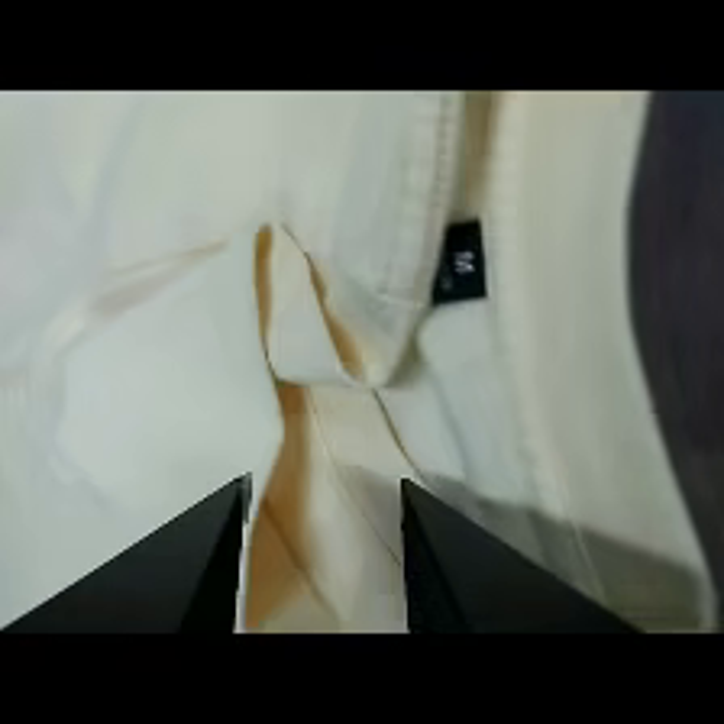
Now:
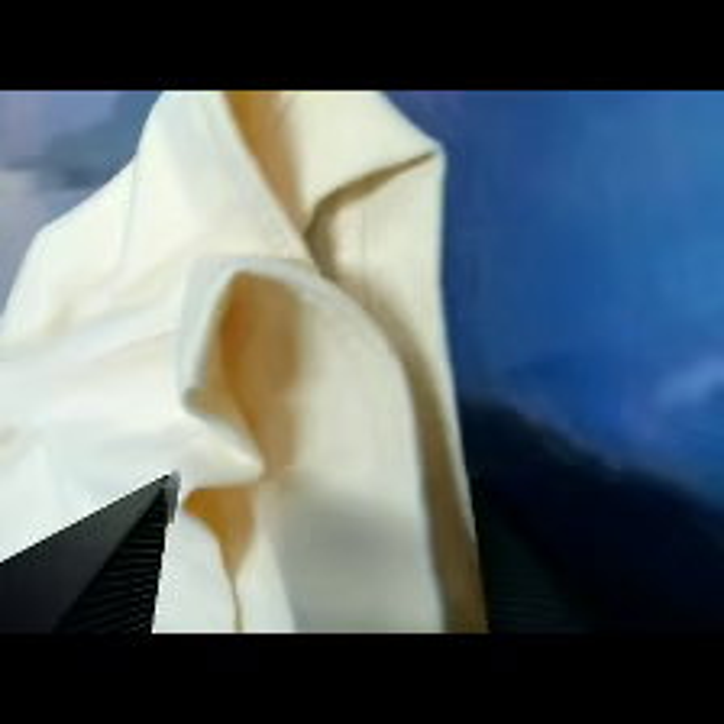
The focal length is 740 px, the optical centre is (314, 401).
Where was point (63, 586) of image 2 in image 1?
on the gripper
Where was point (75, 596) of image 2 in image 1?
on the gripper
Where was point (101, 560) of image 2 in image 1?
on the gripper
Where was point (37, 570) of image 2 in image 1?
on the gripper
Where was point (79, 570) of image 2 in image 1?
on the gripper
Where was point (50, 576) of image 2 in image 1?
on the gripper
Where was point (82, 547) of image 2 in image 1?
on the gripper
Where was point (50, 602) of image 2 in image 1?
on the gripper
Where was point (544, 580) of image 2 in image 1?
on the gripper
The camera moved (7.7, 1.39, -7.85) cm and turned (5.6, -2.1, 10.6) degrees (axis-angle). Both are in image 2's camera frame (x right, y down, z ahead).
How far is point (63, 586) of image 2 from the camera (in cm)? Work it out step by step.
In image 1: it moves with the camera, so can't triangulate
Estimated depth ≈ 13.6 cm
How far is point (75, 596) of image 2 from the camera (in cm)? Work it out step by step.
In image 1: it moves with the camera, so can't triangulate
Estimated depth ≈ 13.7 cm
